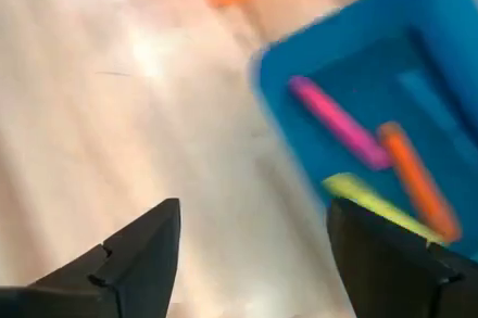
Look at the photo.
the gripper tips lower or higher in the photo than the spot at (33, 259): higher
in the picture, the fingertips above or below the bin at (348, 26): below
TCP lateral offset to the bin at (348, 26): 7 centimetres right
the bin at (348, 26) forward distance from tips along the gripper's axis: 13 centimetres
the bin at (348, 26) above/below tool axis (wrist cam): 5 centimetres up
